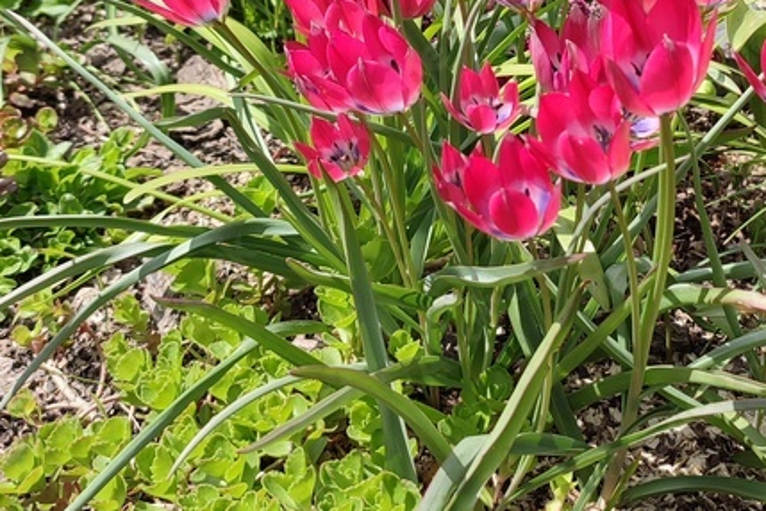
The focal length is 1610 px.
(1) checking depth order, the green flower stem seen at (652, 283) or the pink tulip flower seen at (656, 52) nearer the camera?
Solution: The pink tulip flower is nearer the lens.
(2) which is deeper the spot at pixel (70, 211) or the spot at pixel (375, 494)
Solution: The spot at pixel (70, 211).
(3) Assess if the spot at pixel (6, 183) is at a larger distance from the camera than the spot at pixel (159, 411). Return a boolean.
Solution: true
